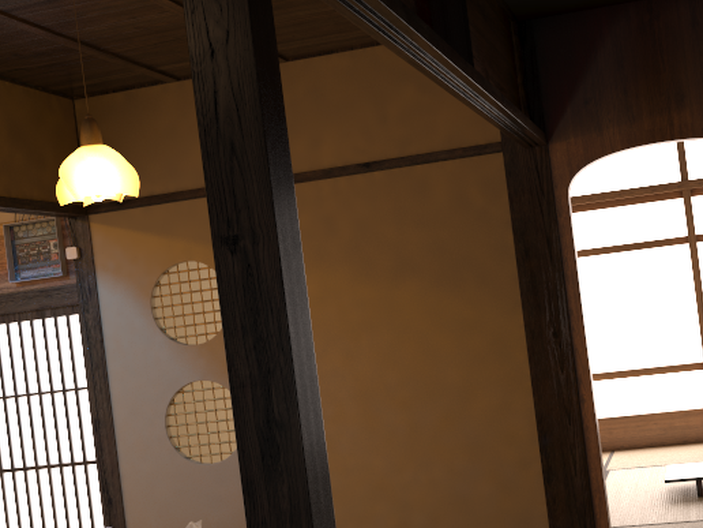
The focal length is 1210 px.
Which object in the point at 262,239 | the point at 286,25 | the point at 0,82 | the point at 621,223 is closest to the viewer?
the point at 262,239

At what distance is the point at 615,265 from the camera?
13.7 metres

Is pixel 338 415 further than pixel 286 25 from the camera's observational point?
Yes

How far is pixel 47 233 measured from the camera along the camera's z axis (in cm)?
626

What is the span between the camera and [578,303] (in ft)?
18.1

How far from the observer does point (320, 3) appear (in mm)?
4953

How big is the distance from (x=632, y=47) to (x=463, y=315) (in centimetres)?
145

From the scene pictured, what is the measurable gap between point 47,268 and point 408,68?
212cm

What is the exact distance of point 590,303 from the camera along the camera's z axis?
44.9ft

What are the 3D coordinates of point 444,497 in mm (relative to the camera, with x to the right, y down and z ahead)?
(443, 1105, 5686)

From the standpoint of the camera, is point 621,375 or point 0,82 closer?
point 0,82

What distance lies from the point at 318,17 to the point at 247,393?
141 inches

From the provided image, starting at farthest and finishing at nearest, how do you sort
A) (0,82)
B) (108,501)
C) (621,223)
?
1. (621,223)
2. (108,501)
3. (0,82)

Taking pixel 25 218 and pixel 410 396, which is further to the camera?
pixel 25 218

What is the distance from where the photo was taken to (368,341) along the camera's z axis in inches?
228

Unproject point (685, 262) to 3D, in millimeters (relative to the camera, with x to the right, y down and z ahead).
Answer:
(3774, -16, 13490)

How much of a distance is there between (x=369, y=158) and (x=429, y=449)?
1.41m

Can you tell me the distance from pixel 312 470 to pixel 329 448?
13.4 feet

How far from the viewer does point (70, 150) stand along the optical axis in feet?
20.1

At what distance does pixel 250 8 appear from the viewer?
1.82m

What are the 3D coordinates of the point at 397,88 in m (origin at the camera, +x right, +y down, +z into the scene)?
(0.22, -0.84, 5.77)

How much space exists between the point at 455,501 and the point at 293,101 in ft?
6.80

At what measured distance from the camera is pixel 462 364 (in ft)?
18.6
